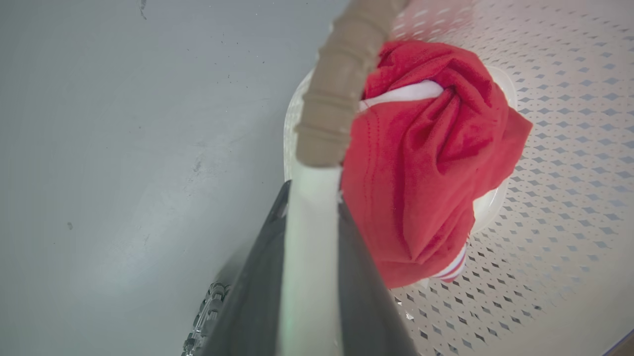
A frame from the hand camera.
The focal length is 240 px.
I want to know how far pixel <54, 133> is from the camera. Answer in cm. 38.8
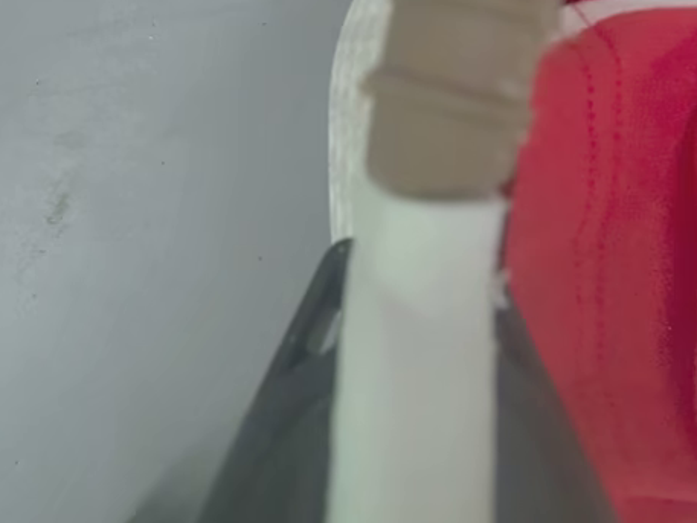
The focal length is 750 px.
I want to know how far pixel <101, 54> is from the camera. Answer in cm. 44.1
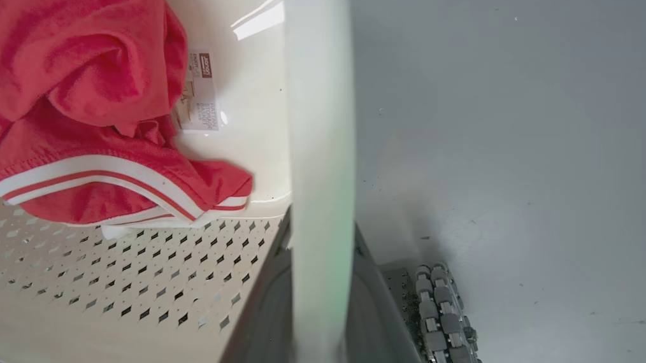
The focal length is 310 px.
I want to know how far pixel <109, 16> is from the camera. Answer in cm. 17.6
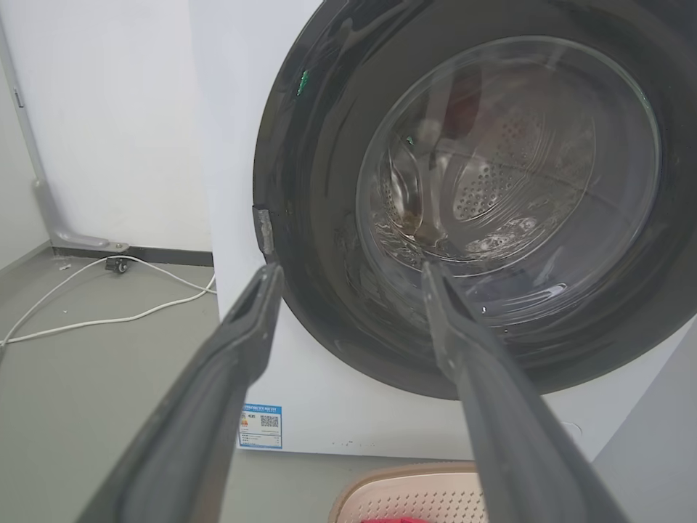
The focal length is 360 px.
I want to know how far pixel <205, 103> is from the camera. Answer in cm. 33.0
